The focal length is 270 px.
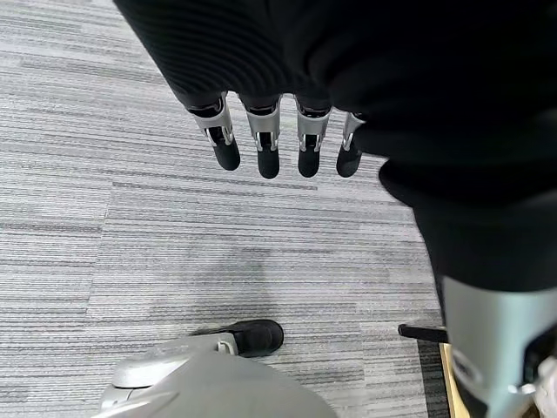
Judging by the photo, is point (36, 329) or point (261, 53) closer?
point (261, 53)

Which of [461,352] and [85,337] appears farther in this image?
[85,337]

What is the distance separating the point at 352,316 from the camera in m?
0.583

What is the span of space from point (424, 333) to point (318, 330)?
0.201m

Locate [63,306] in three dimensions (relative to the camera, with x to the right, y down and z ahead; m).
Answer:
(-0.399, 0.148, 0.491)

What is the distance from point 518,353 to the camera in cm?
7.1

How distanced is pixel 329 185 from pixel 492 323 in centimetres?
60.2

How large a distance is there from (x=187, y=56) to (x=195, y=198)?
534mm

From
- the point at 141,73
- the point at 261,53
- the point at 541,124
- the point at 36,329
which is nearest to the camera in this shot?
the point at 541,124

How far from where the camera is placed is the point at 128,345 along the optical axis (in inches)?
19.45

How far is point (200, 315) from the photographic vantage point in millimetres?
527

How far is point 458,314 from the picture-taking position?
0.075 m

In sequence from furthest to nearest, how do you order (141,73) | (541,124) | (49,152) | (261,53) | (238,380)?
(141,73) > (49,152) > (238,380) > (261,53) > (541,124)

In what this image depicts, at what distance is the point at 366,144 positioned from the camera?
0.224 feet

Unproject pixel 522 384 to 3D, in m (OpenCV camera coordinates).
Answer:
(0.066, 0.044, 0.074)

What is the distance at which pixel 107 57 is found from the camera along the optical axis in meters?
0.633

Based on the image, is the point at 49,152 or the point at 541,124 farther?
the point at 49,152

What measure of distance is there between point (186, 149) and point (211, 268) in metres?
0.274

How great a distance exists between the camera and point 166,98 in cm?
63.6

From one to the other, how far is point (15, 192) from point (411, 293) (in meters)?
0.844

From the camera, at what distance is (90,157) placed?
568mm

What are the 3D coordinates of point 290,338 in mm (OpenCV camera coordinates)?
(12, 228, 547)

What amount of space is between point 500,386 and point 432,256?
4.3 centimetres
